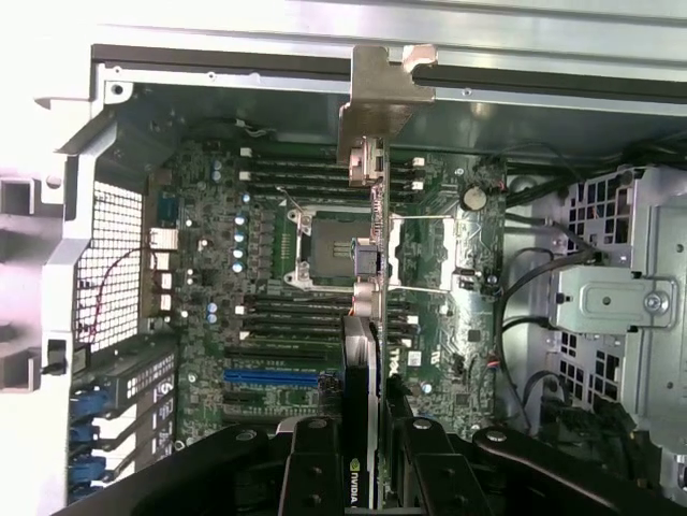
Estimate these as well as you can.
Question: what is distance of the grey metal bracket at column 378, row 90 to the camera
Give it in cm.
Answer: about 11.5 centimeters

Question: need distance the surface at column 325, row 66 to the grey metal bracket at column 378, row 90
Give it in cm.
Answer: about 12.4 centimeters

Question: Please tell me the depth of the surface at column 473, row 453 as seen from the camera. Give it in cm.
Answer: about 9.8 centimeters

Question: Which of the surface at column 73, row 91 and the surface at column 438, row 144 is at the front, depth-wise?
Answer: the surface at column 73, row 91

